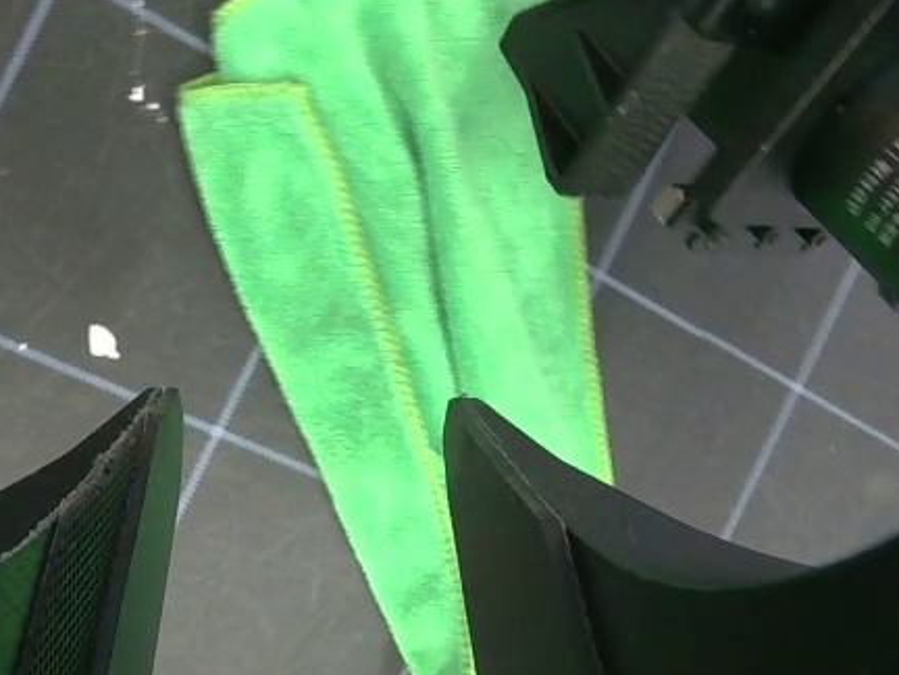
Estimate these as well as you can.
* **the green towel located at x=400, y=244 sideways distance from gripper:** Right 2.8 centimetres.
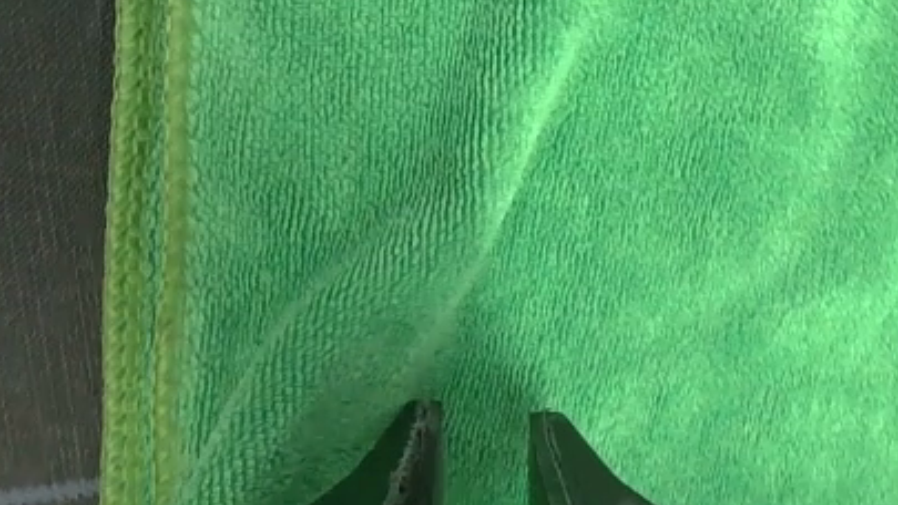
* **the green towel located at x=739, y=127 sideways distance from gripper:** Right 4.5 centimetres.
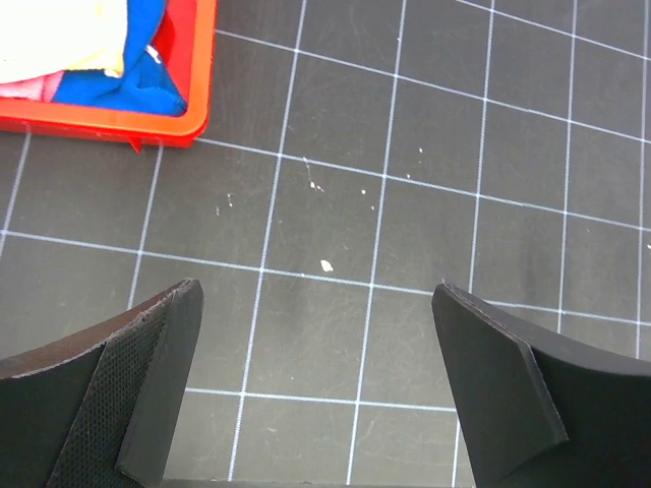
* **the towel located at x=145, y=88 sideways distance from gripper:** Left 13.4 centimetres.
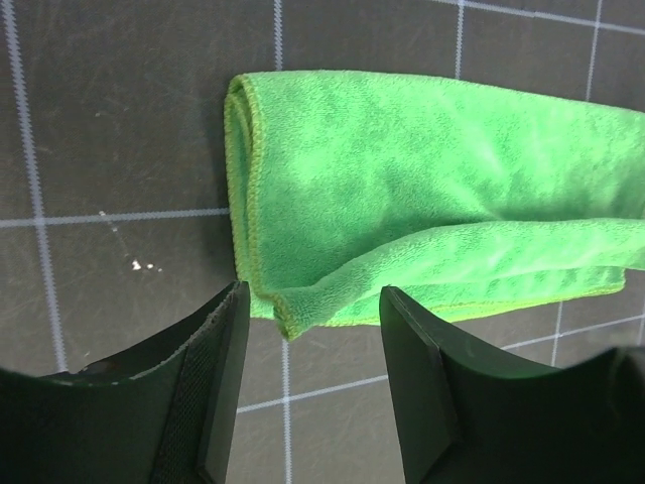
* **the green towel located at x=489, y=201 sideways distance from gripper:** Right 9.9 centimetres.
